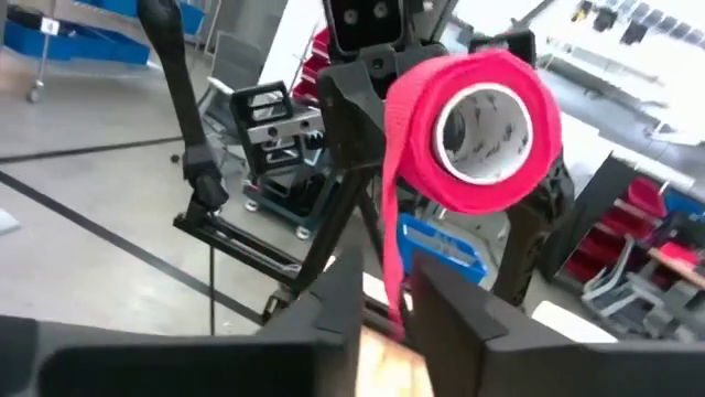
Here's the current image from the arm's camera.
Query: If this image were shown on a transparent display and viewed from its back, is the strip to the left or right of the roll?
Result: Right
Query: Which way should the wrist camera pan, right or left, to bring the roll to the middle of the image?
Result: Right
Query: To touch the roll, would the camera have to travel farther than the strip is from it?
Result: No
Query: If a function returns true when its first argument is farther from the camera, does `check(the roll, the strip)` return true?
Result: No
